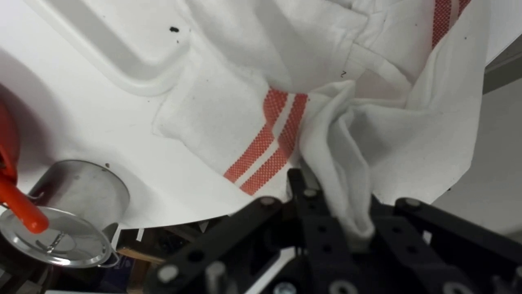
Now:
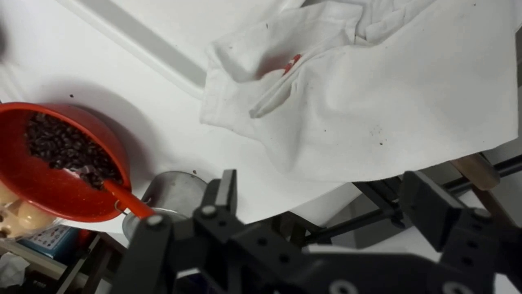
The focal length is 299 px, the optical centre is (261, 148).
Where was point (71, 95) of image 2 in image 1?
out of view
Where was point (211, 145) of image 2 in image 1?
[133, 140]
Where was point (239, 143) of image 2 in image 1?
[166, 144]
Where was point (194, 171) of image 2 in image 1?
[107, 164]
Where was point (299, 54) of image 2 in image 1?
moved
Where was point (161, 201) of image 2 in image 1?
[56, 198]
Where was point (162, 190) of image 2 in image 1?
[60, 183]
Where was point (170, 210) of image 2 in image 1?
[66, 212]
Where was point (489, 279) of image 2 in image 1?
on the gripper
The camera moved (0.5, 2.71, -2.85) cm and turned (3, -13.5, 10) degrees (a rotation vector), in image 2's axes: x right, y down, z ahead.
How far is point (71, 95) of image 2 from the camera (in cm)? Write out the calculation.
Match in image 1: out of view, so can't triangulate
Depth by eye ≈ 32.9 cm
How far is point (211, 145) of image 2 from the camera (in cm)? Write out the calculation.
Match in image 1: (133, 140)
Lens distortion: small
Without the rotation = (133, 140) rotated by (-3, 13.5, -10) degrees = (211, 171)
Shift in y = 171 - 145 = 26 px
Pixels from centre = 171 - 148 = 23 px
Depth = (focal length · move down - pixels from centre · move ahead) / shift = (299 · 2.71 - 23 · (-2.85)) / 26 = (810.29 - (-65.55)) / 26 = 875.84 / 26 = 33.7 cm
